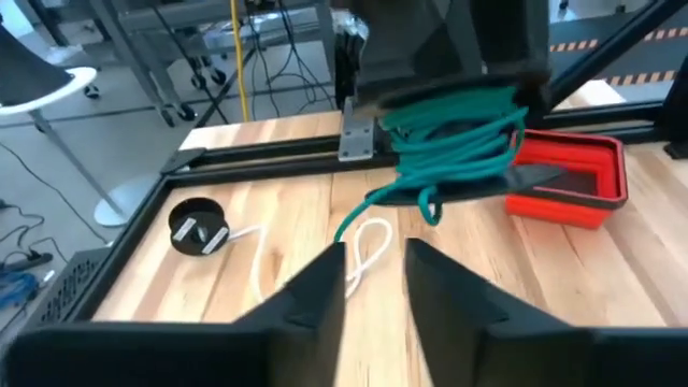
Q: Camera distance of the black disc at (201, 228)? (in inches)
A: 16.5 inches or so.
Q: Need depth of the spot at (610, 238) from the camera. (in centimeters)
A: Somewhere near 36.4 centimeters.
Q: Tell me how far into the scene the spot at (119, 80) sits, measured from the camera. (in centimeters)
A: About 320.7 centimeters.
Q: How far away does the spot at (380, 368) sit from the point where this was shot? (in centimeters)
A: Close to 30.8 centimeters.
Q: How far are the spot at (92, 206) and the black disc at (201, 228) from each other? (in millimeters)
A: They're about 1852 millimeters apart.
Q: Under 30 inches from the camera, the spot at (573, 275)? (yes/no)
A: Yes
